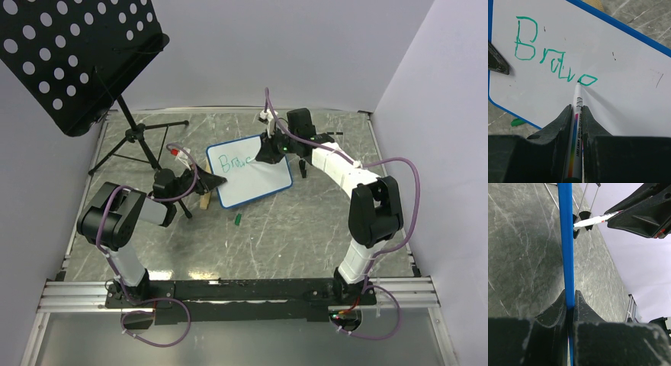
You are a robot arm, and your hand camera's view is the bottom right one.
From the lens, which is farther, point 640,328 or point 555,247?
point 555,247

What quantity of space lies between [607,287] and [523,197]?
0.39 metres

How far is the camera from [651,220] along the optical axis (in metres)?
0.22

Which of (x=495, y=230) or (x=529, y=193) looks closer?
(x=495, y=230)

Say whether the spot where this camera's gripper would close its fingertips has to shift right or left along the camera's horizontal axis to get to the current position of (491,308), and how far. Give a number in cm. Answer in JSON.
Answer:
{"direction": "left", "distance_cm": 10.7}

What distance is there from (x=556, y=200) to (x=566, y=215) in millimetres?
415

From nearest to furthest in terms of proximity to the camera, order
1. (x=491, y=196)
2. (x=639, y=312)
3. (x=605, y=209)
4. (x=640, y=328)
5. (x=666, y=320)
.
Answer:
(x=640, y=328)
(x=491, y=196)
(x=666, y=320)
(x=605, y=209)
(x=639, y=312)

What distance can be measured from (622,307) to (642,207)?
496mm

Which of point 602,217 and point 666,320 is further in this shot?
point 666,320

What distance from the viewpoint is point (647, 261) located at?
0.71 metres

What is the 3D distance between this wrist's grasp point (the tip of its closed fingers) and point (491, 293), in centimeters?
12.0

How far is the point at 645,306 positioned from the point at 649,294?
7.5cm

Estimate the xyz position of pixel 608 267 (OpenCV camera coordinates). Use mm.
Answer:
(124, -28, 638)

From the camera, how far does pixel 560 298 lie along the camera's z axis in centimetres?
11.5

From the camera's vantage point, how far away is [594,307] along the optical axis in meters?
0.42

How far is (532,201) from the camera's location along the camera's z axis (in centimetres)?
33.6

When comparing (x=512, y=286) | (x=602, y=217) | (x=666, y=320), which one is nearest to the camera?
(x=602, y=217)

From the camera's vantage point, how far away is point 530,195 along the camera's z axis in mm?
339

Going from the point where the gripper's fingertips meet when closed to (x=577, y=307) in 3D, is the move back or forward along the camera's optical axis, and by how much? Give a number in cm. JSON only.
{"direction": "back", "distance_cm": 5.2}

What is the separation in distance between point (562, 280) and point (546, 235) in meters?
0.11

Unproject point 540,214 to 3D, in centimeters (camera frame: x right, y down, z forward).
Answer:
(-9.1, -13.9, 34.6)

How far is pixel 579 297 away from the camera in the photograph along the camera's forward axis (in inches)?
4.67

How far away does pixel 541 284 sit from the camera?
0.914 ft

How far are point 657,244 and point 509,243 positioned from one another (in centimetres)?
63.9

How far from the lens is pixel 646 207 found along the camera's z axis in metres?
0.19

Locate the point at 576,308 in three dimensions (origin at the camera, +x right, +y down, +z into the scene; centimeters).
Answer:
(-0.2, 2.2, 9.7)

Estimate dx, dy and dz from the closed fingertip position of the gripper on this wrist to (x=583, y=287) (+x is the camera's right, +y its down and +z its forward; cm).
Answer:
(1.6, 1.8, 25.2)
